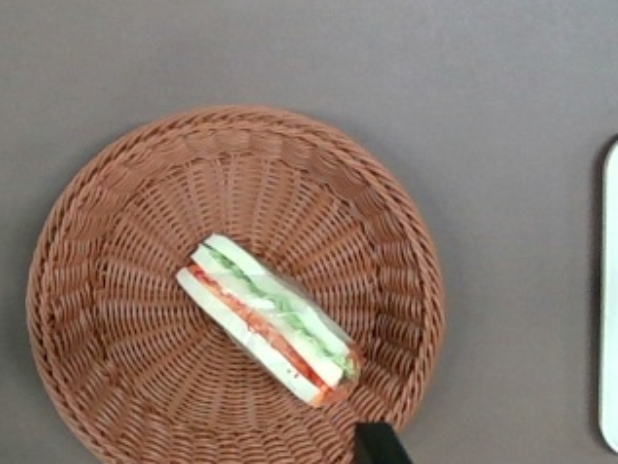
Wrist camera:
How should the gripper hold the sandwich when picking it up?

Gently, without squashing it

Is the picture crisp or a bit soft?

A bit soft

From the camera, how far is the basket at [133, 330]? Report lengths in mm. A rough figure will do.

Approximately 573 millimetres.

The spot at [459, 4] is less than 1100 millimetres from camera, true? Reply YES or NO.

YES.

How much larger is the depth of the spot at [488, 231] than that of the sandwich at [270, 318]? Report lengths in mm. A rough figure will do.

Close to 98 millimetres.

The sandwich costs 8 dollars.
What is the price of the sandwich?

8 dollars

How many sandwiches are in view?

One

